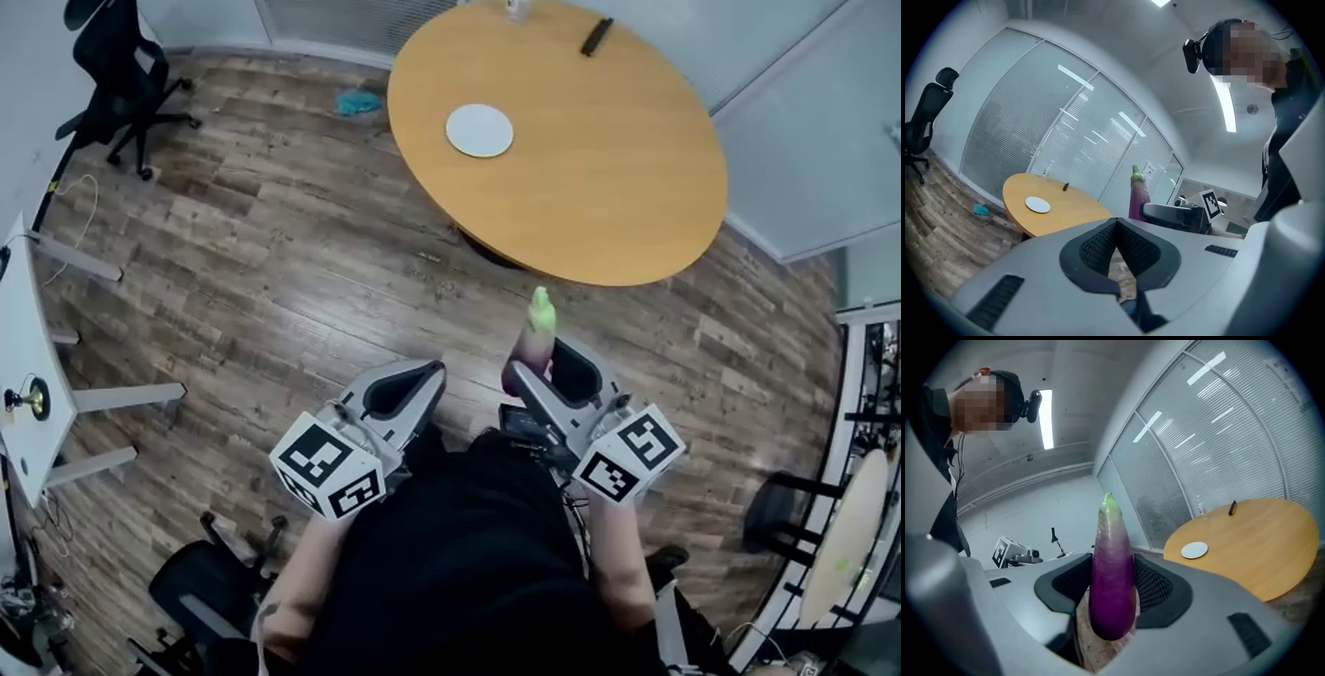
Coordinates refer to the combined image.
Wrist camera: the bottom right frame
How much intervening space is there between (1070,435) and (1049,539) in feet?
9.911

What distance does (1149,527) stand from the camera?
189.7 centimetres

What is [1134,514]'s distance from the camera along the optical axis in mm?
2154

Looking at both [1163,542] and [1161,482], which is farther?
[1163,542]

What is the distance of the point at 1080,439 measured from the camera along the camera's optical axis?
8.754 feet

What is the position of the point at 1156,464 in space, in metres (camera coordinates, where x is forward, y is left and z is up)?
(1.315, -0.608, 0.616)

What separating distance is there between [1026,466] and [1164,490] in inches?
142.54

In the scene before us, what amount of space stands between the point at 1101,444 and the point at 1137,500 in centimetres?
166.0

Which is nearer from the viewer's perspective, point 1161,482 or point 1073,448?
point 1161,482

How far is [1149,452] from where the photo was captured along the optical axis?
1.323 meters

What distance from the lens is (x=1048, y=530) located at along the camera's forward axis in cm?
245.4

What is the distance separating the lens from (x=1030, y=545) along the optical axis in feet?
7.194

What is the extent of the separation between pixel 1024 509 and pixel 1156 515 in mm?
3470

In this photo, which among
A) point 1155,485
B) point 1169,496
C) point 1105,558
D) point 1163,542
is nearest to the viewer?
point 1105,558

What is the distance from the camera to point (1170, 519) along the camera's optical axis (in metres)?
1.422

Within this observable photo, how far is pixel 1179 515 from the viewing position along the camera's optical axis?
1.263 metres

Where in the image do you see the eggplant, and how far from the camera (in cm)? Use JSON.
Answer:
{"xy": [1112, 570], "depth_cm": 8.0}

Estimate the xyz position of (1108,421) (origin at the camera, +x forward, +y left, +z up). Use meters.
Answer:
(1.734, 0.128, 1.815)
